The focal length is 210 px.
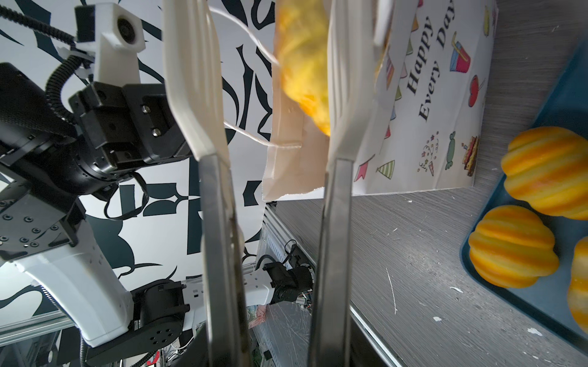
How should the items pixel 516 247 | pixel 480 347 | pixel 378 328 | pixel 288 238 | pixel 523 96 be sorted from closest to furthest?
pixel 516 247 < pixel 523 96 < pixel 480 347 < pixel 378 328 < pixel 288 238

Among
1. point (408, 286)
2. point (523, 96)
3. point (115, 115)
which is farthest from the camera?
point (408, 286)

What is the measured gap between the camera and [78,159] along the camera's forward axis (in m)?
0.207

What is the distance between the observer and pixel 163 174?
0.588 metres

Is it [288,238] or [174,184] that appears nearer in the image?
[174,184]

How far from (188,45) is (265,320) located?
954mm

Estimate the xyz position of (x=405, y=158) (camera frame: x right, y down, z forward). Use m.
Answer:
(0.111, -0.022, 0.183)

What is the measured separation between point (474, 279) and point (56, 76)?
0.521 m

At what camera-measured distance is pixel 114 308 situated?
302 mm

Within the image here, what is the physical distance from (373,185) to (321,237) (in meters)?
0.121

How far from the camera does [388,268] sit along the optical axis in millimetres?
394

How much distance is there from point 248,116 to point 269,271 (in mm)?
428

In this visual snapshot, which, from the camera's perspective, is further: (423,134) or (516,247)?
(516,247)

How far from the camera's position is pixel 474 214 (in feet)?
0.935

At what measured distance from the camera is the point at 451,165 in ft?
0.759

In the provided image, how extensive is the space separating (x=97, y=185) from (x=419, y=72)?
326 mm

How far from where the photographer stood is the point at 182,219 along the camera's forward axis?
2.195 feet

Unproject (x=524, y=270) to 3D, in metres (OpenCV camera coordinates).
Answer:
(0.258, 0.083, 0.218)

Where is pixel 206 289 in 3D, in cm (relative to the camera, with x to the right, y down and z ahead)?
(-2.3, 3.0, 6.5)

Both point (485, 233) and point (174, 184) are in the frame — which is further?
point (174, 184)

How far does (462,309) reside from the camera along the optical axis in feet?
0.985

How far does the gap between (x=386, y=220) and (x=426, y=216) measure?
0.071m

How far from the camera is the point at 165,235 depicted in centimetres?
66.3
